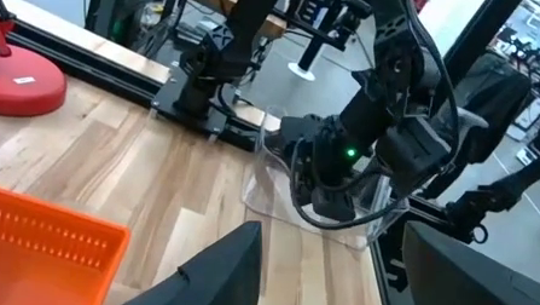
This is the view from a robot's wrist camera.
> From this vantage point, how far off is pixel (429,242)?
Estimated at 8.6 centimetres.
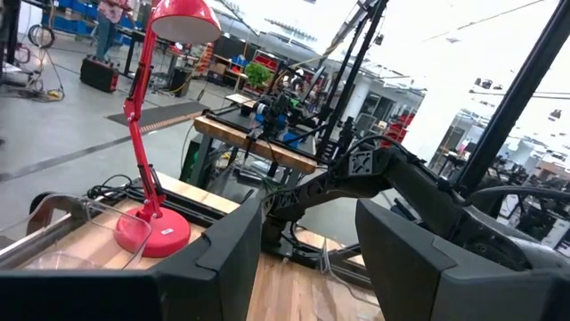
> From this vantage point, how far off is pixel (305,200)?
Estimated at 65.1 centimetres.
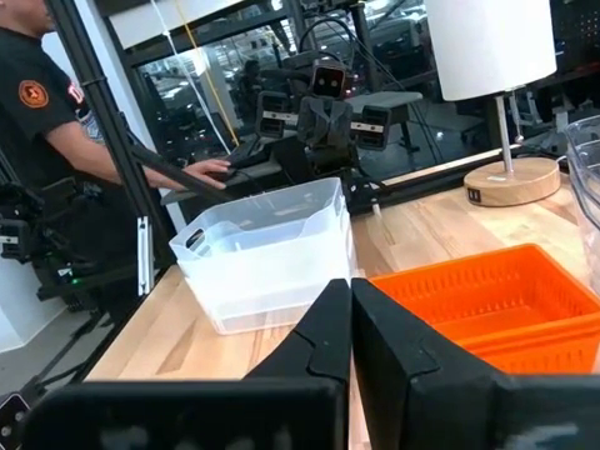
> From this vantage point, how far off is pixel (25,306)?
Estimated at 271.5 centimetres.
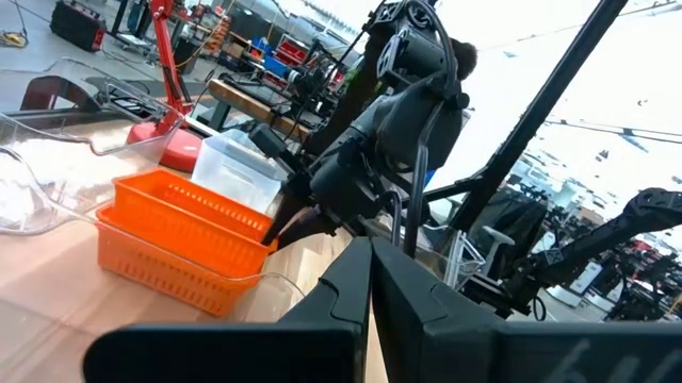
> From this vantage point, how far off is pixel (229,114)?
Estimated at 200.0 centimetres.
